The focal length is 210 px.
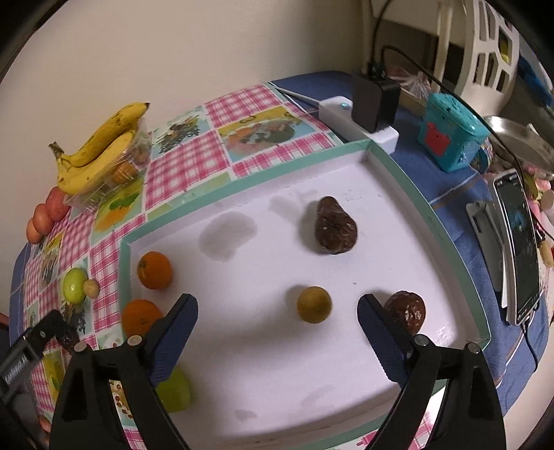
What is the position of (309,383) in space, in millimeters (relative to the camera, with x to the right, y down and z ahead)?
(25, 108, 130)

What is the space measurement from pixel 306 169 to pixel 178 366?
21.9 centimetres

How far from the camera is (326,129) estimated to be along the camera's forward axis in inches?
9.38

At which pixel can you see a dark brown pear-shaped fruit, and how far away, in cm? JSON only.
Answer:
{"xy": [335, 226], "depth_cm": 15.1}

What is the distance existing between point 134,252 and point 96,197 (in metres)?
0.179

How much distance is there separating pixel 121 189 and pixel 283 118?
0.905ft

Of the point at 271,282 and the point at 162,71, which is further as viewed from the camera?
the point at 162,71

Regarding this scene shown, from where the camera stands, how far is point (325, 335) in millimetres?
144

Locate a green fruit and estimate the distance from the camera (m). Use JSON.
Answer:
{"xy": [175, 393], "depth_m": 0.112}

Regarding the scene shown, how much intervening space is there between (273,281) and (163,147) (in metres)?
0.298

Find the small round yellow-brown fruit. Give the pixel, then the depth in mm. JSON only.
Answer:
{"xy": [314, 305], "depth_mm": 137}

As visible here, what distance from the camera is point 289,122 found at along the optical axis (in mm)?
262

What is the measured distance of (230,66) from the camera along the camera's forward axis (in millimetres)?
306

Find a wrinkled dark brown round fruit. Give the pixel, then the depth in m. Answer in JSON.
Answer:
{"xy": [406, 312], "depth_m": 0.115}

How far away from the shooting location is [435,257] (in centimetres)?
15.2

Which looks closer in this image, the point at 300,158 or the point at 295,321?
the point at 295,321

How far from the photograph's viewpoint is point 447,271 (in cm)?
13.9

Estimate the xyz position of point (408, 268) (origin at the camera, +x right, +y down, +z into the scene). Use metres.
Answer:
(0.113, 0.026, 0.155)

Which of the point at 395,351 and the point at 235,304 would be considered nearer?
the point at 395,351

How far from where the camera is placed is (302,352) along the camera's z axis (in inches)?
5.56

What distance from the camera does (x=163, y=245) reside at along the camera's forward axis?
201 millimetres
